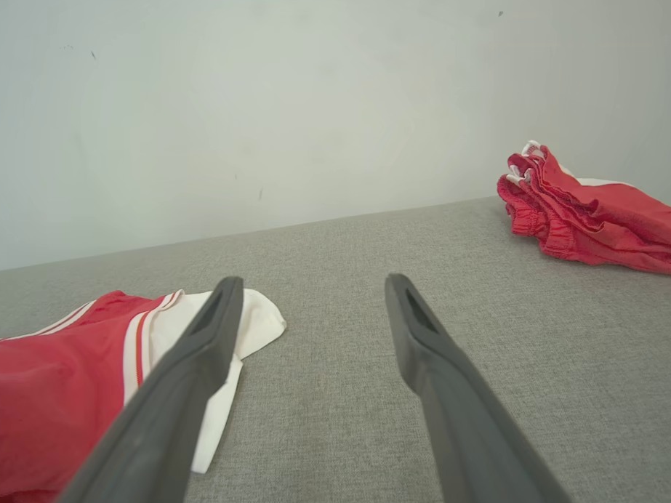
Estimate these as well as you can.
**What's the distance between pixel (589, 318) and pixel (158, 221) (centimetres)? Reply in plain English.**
I'd say 61.6 centimetres.

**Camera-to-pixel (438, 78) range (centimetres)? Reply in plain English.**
Around 51.8 centimetres.

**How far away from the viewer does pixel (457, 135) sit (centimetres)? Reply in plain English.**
55.1 centimetres or so.

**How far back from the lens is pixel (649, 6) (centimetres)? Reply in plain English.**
47.7 centimetres from the camera.

